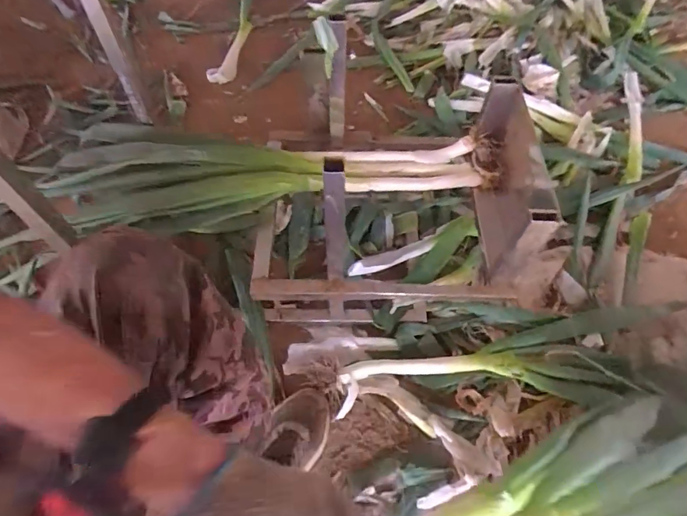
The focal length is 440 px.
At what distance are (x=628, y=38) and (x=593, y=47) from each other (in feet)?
0.40

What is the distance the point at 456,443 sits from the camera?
742 mm

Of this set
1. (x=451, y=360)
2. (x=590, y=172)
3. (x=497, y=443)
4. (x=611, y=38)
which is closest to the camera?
(x=497, y=443)

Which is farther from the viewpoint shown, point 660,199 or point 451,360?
point 660,199

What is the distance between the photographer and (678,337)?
2.888 ft

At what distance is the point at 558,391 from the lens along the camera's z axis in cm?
79.1

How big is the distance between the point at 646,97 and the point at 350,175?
3.117ft

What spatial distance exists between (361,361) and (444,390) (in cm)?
15.9

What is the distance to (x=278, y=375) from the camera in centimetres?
85.1

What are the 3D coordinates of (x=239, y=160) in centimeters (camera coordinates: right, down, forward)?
(-17.9, -16.8, 75.5)

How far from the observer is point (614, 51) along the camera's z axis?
4.051 ft

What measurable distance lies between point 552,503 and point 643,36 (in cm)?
142.6

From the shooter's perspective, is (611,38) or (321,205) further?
(611,38)

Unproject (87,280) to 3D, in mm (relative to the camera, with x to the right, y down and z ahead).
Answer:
(-231, 21, 398)

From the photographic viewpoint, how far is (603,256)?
3.100ft

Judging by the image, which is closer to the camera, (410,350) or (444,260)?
(410,350)

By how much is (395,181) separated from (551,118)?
1.898 feet

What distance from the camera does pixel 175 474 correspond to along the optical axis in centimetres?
29.1

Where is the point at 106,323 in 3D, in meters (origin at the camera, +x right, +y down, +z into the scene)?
(-0.214, 0.059, 0.397)

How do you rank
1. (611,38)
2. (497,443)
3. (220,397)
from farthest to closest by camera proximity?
(611,38) > (497,443) > (220,397)

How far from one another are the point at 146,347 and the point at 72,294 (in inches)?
3.17

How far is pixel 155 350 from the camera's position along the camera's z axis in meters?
0.41

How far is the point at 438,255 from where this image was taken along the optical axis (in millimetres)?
930
